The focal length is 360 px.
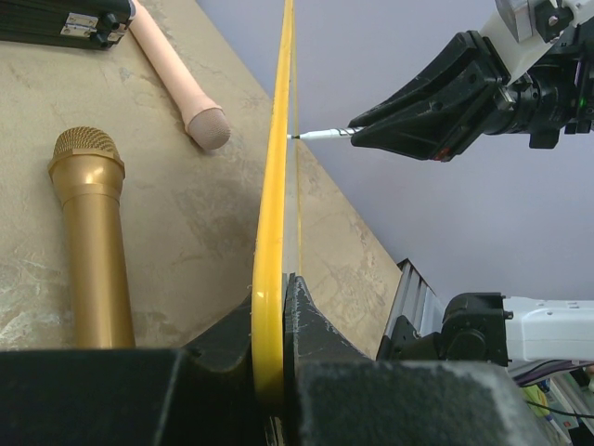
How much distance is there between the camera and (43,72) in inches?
12.57

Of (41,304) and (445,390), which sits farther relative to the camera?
(41,304)

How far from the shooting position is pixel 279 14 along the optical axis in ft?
2.242

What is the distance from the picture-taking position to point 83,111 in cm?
32.9

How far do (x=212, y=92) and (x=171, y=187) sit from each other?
0.236m

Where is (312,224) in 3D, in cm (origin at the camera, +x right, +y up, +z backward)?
(1.4, 0.2, -53.8)

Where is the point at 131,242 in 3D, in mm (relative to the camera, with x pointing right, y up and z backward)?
(-139, -13, -291)

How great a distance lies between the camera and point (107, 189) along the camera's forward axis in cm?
25.5

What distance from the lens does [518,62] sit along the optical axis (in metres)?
0.268

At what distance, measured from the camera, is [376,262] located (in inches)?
25.07

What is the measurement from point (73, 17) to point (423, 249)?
64.6cm

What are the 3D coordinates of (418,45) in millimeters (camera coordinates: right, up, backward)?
(198, 309, -617)

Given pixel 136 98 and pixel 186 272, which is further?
pixel 136 98

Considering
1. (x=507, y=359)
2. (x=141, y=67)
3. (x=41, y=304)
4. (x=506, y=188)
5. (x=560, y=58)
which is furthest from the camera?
(x=506, y=188)

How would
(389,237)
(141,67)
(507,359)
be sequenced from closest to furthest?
(507,359), (141,67), (389,237)

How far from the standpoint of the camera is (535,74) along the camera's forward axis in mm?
296

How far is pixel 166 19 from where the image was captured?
0.560m

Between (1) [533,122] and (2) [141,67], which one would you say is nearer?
(1) [533,122]

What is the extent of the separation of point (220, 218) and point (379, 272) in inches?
13.02

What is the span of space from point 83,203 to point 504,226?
0.662 meters

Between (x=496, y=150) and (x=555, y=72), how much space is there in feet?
1.131

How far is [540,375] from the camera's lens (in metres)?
0.667

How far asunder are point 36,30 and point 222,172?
0.214 m
